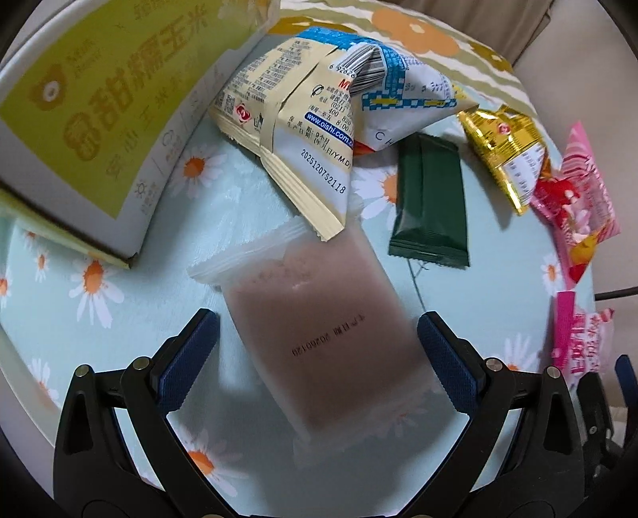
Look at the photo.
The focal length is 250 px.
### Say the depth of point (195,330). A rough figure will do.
Roughly 85 mm.

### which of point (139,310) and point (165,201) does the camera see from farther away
Point (165,201).

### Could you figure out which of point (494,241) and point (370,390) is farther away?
Point (494,241).

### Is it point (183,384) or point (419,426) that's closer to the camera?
Point (183,384).

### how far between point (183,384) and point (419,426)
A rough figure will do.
Roughly 114 mm.

